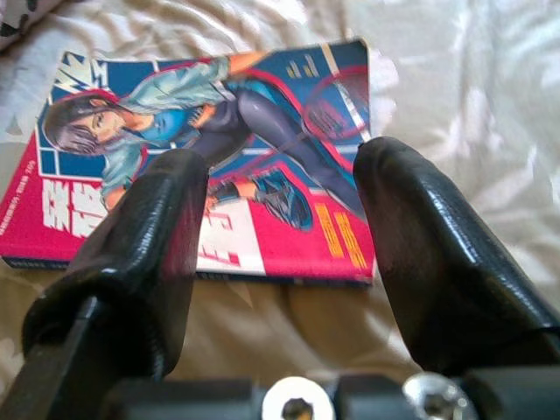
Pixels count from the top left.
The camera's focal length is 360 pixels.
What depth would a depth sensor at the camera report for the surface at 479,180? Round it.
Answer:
19 centimetres
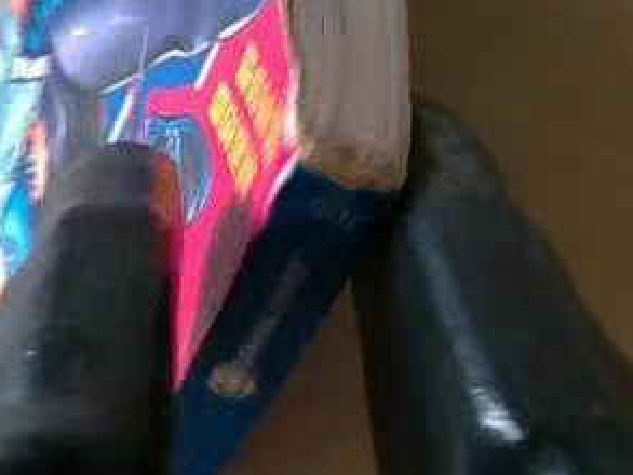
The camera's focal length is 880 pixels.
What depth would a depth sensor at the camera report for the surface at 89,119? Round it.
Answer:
17 centimetres
